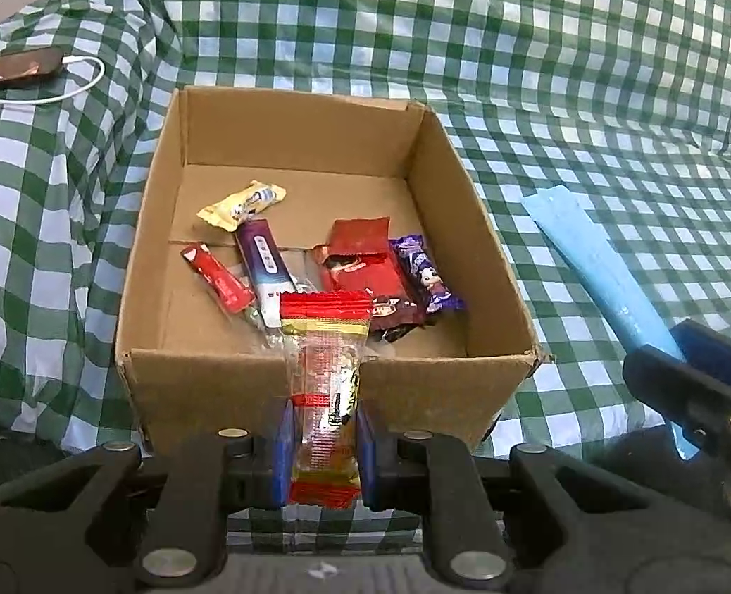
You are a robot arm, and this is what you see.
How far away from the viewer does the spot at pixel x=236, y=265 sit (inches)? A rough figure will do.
19 in
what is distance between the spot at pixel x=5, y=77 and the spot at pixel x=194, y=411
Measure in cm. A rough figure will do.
38 cm
